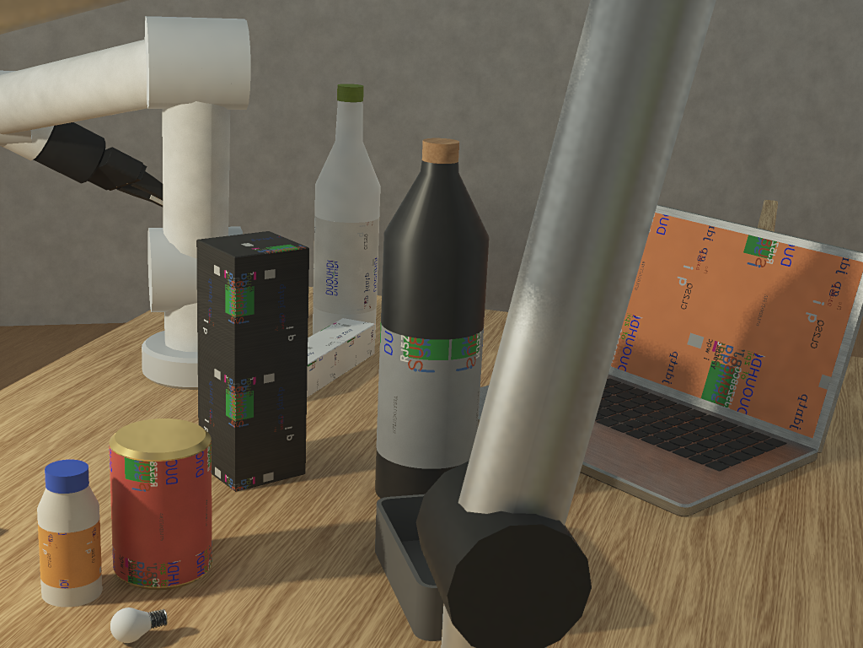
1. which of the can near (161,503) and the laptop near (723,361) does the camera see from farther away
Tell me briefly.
The laptop is the farther one.
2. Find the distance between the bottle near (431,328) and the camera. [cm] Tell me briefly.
Close to 104 centimetres.
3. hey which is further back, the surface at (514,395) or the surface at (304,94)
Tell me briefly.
The surface at (304,94).
